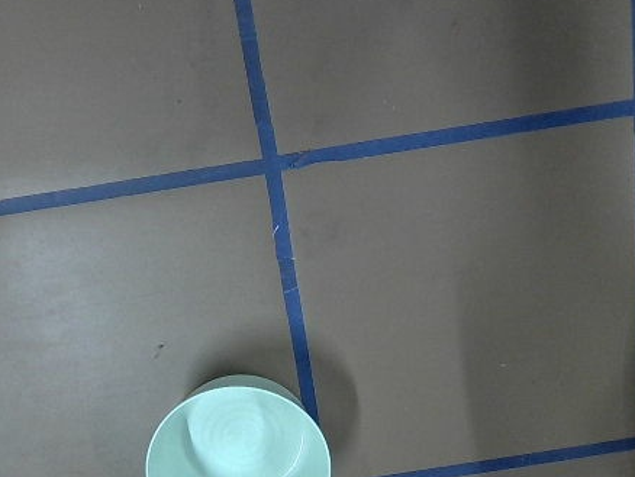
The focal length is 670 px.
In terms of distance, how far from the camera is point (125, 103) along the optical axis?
0.416 meters

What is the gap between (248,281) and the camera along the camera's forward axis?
445 mm

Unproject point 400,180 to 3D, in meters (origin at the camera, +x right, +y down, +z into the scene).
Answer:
(0.054, -0.037, 0.434)

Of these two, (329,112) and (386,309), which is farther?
(386,309)

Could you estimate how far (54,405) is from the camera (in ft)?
1.505

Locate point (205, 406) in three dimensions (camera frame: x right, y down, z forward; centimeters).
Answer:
(-7.8, 11.7, 46.1)

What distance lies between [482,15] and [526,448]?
30.0 centimetres

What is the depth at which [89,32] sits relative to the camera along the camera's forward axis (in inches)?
15.97

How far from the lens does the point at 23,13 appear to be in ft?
1.318

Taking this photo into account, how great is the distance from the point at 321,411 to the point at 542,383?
0.516ft

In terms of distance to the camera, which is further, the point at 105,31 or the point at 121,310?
the point at 121,310

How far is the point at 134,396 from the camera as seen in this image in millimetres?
460

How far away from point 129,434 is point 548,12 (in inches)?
15.40

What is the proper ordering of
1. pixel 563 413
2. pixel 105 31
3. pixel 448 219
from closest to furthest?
pixel 105 31 → pixel 448 219 → pixel 563 413

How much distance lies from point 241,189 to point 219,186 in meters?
0.014

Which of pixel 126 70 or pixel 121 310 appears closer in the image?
pixel 126 70

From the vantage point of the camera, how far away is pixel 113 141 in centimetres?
42.1

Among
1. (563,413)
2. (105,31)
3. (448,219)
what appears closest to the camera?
(105,31)

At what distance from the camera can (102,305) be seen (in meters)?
0.444

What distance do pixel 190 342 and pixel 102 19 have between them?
0.212 metres

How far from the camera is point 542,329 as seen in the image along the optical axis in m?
0.461

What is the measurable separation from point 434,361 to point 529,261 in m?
0.094

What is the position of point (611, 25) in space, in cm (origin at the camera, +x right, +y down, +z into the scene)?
(18.0, -13.1, 41.8)
